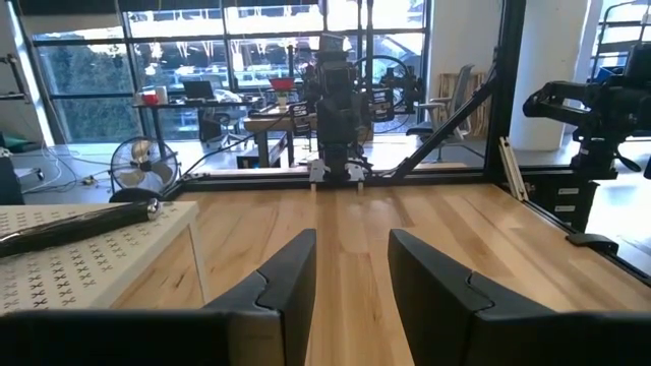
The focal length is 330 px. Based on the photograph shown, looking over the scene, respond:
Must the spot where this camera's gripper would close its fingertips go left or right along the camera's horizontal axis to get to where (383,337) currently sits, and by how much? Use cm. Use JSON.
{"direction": "right", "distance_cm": 4.7}

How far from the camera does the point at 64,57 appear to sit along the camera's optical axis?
379.9cm

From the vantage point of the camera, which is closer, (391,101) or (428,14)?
(391,101)

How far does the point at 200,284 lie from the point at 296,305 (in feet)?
1.021

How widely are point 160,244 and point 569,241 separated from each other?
56.0cm

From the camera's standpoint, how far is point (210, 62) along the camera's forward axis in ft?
12.415

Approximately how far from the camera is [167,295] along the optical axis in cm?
41.4

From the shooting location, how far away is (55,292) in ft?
0.658

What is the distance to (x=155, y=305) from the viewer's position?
15.54 inches

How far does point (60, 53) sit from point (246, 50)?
7.151 feet

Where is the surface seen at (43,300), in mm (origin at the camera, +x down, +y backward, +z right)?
(67, -193, -168)

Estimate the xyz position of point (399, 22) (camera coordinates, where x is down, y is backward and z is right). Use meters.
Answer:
(-1.841, -3.683, 0.803)

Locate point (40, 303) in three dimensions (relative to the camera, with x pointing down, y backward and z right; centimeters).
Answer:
(6.8, -19.1, -16.8)

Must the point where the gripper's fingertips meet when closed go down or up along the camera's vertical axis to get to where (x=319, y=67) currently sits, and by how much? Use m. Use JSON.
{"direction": "up", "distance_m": 0.238}

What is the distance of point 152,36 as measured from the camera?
3.698 metres

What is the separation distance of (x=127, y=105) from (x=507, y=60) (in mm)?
4364

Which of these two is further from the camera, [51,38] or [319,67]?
[51,38]

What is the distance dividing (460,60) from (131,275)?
4198 millimetres

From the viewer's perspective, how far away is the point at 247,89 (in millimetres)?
3856

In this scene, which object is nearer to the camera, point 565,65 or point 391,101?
point 391,101

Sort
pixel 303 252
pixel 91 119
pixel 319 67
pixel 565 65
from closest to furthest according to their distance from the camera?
pixel 303 252 < pixel 319 67 < pixel 565 65 < pixel 91 119

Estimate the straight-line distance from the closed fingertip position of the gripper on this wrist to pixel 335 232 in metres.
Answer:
0.459

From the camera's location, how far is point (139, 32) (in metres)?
3.683

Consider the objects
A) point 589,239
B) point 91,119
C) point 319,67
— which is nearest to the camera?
point 589,239

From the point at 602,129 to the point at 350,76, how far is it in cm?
60.7

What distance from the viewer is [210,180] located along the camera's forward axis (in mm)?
823

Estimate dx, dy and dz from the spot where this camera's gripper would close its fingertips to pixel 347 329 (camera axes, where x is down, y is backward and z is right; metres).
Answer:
(0.132, -0.238, 0.011)
